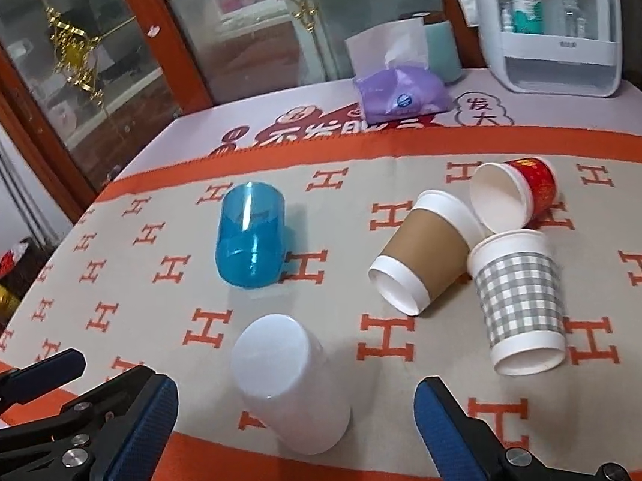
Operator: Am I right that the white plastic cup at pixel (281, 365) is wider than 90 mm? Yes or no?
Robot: No.
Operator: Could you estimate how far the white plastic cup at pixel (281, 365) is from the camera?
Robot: 194 mm.
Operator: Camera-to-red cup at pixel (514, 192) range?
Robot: 271 mm.
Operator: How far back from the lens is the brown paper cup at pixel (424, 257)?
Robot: 259 mm.
